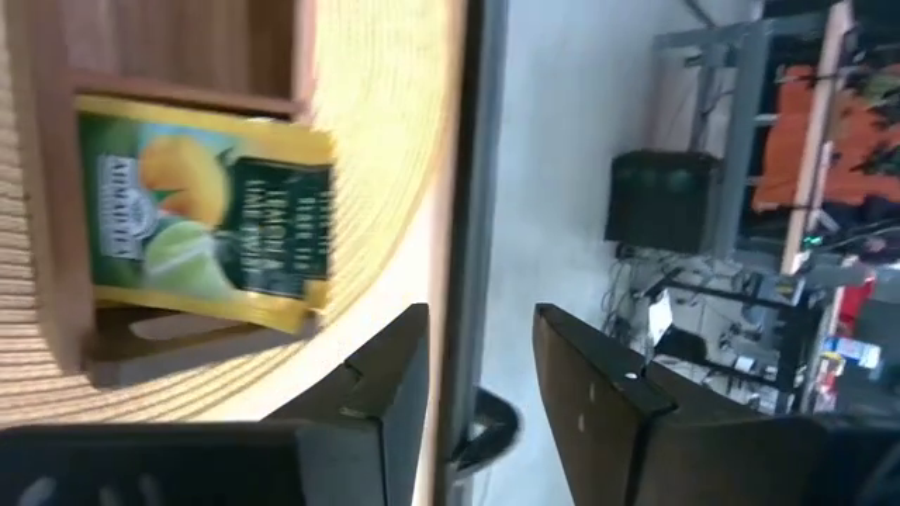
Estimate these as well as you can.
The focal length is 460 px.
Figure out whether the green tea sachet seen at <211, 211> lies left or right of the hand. Left.
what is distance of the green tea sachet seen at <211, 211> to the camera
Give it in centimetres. Approximately 13.7 centimeters.
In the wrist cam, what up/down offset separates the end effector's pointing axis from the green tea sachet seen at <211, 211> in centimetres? Up by 1.8 centimeters.
